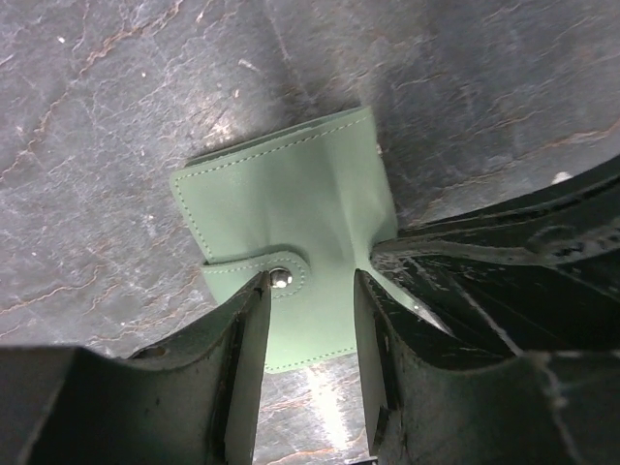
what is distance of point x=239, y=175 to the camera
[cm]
13.8
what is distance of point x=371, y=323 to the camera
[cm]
10.3
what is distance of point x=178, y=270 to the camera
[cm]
17.2
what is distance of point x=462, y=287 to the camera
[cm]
11.9
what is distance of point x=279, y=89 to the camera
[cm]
14.1
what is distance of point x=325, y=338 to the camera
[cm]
17.4
